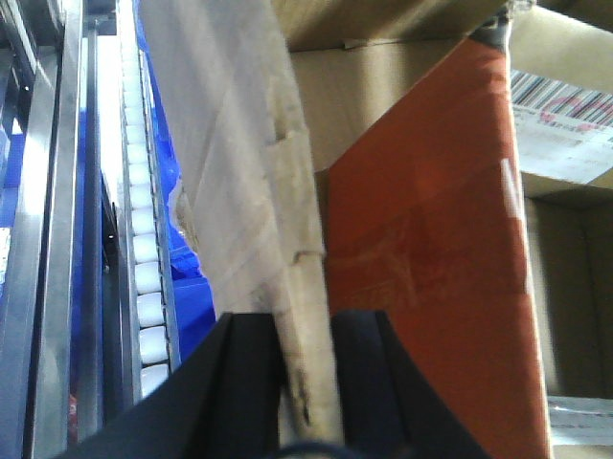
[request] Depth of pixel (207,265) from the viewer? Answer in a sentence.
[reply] It's about 18.2 centimeters away.
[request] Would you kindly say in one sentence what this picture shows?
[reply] It shows a close-up view of a black gripper at tan and orange-red panels of what looks like an open brown container, next to a track of white rollers.
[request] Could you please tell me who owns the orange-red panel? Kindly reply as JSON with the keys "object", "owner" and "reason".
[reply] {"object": "orange-red panel", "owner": null, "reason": "The photo does not show who owns it, so I can't tell."}
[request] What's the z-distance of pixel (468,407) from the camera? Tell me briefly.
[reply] Somewhere near 15.2 centimeters.
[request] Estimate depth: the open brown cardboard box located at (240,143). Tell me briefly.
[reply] 10.8 centimeters from the camera.
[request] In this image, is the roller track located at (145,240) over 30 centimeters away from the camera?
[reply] Yep
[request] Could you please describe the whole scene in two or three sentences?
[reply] A black gripper at the bottom of the view reaches towards the upright edge of a tan panel, with an orange-red panel beside it and brown, cardboard-like surfaces behind. On the left there are metal rails and a line of white rollers, with bright blue plastic-looking parts nearby. A white label is partly visible on the brown surface at the upper right.
